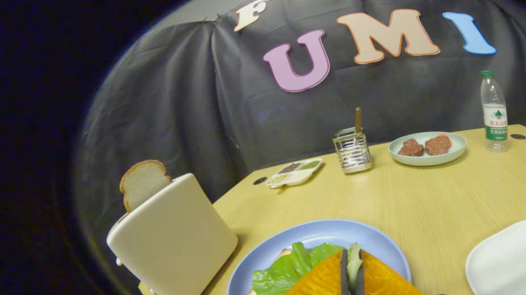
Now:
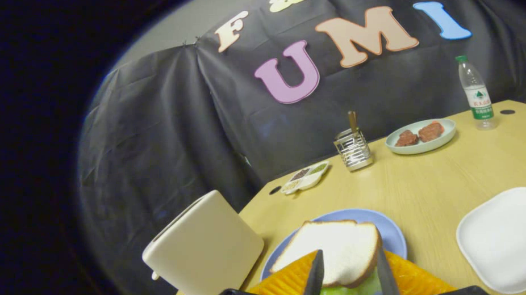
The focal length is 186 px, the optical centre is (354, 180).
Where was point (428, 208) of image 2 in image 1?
[432, 230]
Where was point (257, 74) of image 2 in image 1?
[266, 57]
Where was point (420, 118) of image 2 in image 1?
[427, 129]
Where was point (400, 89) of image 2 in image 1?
[411, 96]
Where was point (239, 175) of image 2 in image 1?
[226, 158]
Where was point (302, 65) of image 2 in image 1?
[314, 55]
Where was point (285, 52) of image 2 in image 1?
[300, 39]
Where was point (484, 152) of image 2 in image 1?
[493, 175]
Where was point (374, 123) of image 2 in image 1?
[377, 127]
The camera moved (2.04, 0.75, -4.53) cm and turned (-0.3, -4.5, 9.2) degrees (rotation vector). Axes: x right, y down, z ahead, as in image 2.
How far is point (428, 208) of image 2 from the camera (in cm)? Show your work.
Match in image 1: (432, 230)
Lens distortion: too large to triangulate
Depth: about 26.0 cm
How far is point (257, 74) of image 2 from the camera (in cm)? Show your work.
Match in image 1: (266, 57)
Lens distortion: too large to triangulate
Depth: about 70.5 cm
